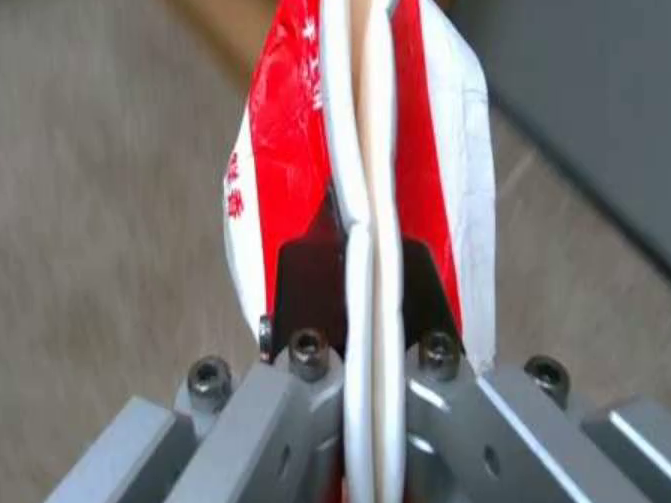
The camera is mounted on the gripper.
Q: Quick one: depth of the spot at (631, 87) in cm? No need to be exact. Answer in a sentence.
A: Seen from the camera, the spot at (631, 87) lies at a depth of 56 cm.
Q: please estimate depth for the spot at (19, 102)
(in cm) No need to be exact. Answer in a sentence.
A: The spot at (19, 102) lies at roughly 43 cm from the camera.
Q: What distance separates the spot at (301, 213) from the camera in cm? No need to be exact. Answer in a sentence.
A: The spot at (301, 213) has a depth from the camera of 15 cm.
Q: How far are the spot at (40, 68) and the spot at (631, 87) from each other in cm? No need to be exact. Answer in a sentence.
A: Going straight from the spot at (40, 68) to the spot at (631, 87) covers 62 cm.
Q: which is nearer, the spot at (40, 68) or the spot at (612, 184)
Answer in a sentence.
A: Of the spot at (40, 68) and the spot at (612, 184), nearest the camera position is the spot at (40, 68).
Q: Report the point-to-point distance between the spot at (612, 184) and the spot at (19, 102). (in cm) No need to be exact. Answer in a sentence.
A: distance from the spot at (612, 184) to the spot at (19, 102) is roughly 65 cm
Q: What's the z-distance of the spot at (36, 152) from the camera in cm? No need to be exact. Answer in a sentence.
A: The depth of the spot at (36, 152) is 41 cm.
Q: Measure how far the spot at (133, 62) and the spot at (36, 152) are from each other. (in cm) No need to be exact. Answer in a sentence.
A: distance from the spot at (133, 62) to the spot at (36, 152) is roughly 12 cm
